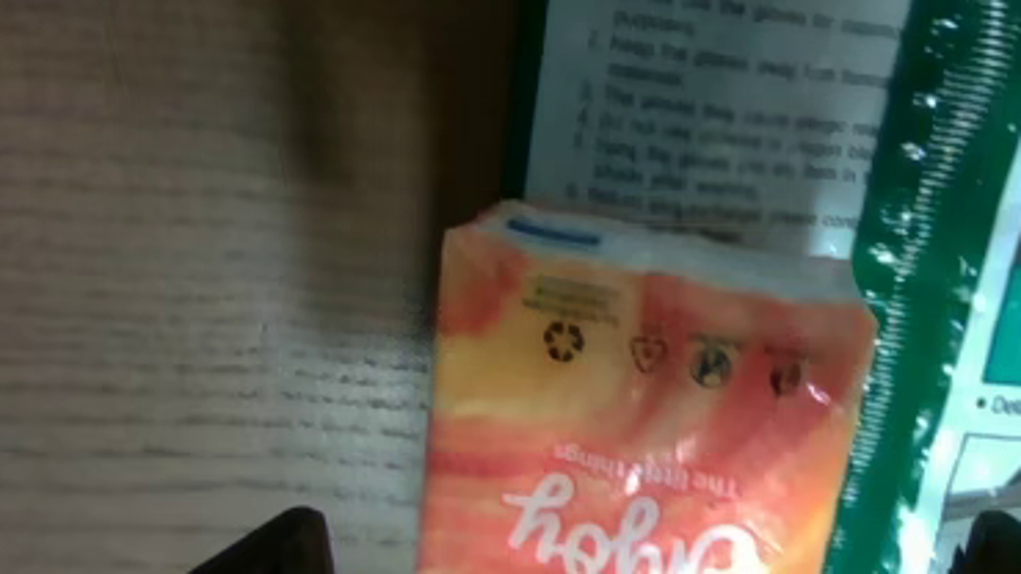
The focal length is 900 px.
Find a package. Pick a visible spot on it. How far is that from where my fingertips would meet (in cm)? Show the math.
Where the fingertips would meet: pixel (627, 562), depth: about 9.5 cm
Package: pixel (652, 357), depth: about 10.2 cm
Ahead = object depth - fingertip depth = 10.2 - 9.5 = 0.7 cm
Right of the fingertips: about 0.3 cm
Down from the fingertips: about -2.1 cm
Total distance = sqrt(ahead^2 + right^2 + down^2) = sqrt(0.7^2 + 0.3^2 + (-2.1)^2) = 2.2 cm
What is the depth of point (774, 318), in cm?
10.2
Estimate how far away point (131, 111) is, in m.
0.127
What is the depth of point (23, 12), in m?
0.123
